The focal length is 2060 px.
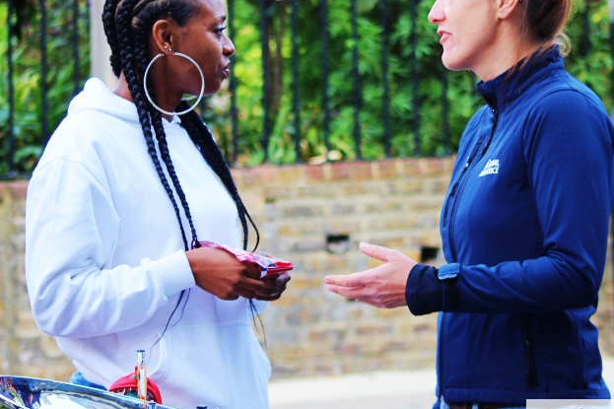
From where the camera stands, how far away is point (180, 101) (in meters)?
5.26

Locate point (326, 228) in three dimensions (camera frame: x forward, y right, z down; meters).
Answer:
(13.73, 0.13, 0.16)

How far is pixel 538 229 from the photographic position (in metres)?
4.17

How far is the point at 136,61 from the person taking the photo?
4983 millimetres

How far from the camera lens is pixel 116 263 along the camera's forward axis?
473 centimetres

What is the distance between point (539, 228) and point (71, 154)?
1055mm

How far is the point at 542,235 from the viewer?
163 inches

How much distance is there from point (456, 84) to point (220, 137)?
6.04ft

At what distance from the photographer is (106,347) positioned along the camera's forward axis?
4.77 metres

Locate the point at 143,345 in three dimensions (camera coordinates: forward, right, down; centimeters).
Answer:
(468, -37, 32)

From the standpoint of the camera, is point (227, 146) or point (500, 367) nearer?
point (500, 367)

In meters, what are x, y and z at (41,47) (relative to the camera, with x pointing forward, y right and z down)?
(12.80, -1.65, -0.98)

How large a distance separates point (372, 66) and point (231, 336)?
9.70 m

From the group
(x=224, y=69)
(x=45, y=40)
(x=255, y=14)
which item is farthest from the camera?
(x=255, y=14)

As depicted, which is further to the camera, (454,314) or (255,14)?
(255,14)

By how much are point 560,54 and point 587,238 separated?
64 centimetres

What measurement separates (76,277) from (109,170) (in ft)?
1.02

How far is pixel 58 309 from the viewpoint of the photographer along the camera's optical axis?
14.5ft

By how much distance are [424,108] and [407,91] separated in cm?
20

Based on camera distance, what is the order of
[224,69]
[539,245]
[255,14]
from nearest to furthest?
[539,245] < [224,69] < [255,14]

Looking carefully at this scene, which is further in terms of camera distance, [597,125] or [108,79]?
[108,79]

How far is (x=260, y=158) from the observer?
559 inches

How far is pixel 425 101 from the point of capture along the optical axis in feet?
49.1
